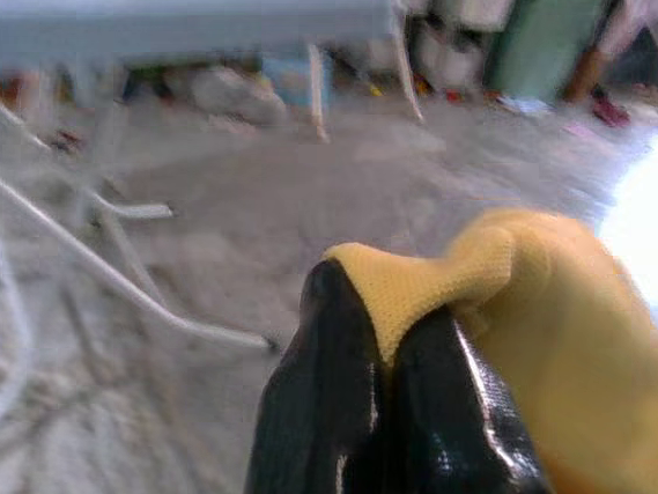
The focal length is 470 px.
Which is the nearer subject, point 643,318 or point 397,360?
point 397,360

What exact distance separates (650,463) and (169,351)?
97.5 cm

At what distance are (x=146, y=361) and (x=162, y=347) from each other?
0.142ft

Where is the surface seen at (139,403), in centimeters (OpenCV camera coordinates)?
(-35.7, 29.5, 88.7)

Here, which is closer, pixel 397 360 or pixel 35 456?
pixel 397 360

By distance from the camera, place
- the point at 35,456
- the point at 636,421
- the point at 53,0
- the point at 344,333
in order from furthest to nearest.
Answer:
the point at 35,456, the point at 53,0, the point at 636,421, the point at 344,333

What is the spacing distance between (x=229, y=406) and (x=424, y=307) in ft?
2.987

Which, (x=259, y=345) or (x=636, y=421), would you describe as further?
(x=259, y=345)

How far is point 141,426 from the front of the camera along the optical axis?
33.77 inches

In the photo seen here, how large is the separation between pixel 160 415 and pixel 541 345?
90.3cm

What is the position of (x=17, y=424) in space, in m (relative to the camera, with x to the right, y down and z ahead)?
(-0.551, 0.314, 0.838)

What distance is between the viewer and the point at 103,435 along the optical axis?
2.755 feet

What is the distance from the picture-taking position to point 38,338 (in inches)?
37.75

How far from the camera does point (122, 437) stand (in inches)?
33.06

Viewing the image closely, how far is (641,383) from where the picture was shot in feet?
0.344

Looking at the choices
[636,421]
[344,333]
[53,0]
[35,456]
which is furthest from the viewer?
[35,456]

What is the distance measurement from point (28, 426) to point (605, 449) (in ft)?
3.226

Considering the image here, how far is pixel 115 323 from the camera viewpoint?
1.013 meters

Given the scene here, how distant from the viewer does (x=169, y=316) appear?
84.8 centimetres

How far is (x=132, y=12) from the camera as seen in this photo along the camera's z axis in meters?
0.393

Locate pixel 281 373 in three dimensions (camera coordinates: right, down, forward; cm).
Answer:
(-0.6, 1.7, 6.3)

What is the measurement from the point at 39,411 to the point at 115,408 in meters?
0.129

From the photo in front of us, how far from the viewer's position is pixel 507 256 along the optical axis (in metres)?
0.078
